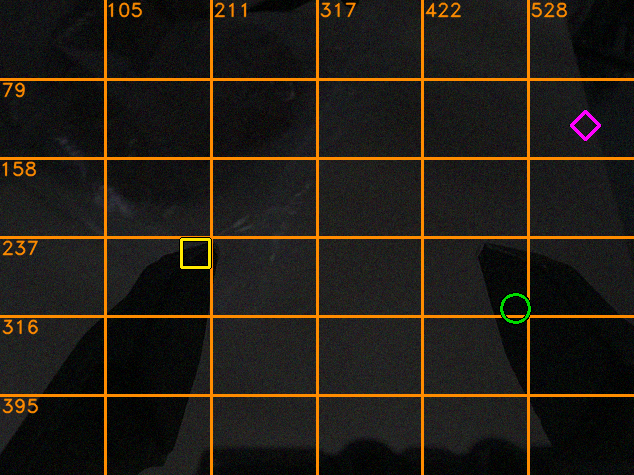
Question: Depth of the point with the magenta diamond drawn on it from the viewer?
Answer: 32.7cm.

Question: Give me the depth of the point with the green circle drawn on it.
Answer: 8.5cm.

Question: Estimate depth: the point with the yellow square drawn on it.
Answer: 8.9cm.

